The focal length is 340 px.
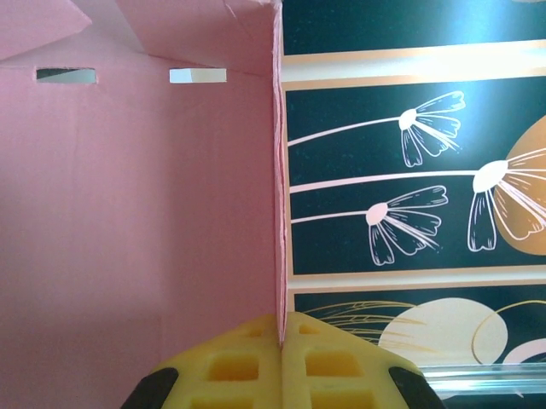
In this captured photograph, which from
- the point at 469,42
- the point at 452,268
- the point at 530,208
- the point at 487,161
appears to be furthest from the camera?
the point at 452,268

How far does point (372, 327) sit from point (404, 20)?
1.699 feet

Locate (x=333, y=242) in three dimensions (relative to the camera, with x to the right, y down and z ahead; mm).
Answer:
(99, 56, 553)

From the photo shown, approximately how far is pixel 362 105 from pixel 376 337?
0.453 m

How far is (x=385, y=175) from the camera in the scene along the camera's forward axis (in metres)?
0.497

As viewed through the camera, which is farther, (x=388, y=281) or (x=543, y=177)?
(x=388, y=281)

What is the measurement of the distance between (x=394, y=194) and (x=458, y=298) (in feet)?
0.846

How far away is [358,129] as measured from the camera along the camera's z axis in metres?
0.465

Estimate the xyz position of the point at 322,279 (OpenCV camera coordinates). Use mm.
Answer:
(88, 124, 590)

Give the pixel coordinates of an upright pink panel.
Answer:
[137, 214]

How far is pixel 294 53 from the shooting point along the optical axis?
42.0cm

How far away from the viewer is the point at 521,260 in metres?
0.565

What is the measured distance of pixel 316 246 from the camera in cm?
55.8

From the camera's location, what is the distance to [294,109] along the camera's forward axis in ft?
1.488

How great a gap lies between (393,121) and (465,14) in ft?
0.473

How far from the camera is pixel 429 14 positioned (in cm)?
39.9

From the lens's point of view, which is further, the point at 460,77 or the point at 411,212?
the point at 411,212

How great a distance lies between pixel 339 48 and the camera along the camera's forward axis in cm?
41.7
